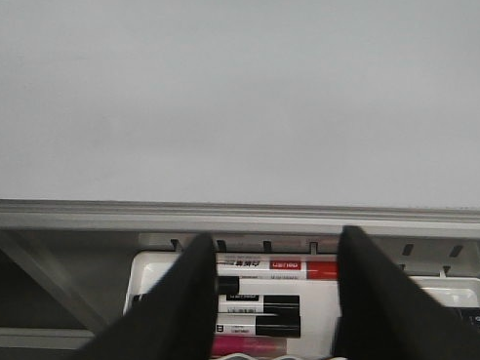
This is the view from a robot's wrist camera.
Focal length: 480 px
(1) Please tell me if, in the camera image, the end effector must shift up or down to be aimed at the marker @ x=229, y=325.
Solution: down
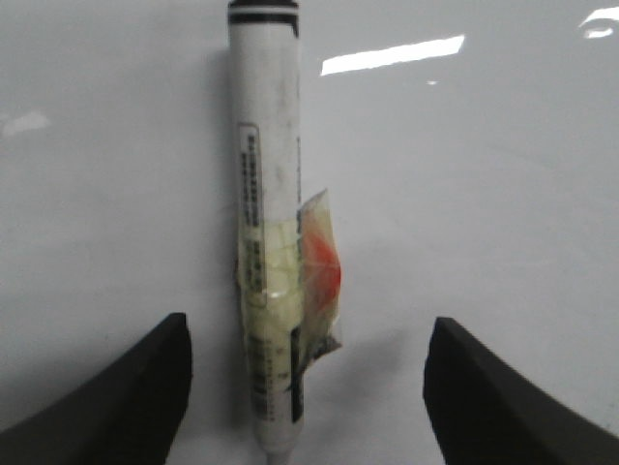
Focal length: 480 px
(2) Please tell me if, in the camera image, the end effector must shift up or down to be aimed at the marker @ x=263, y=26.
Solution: up
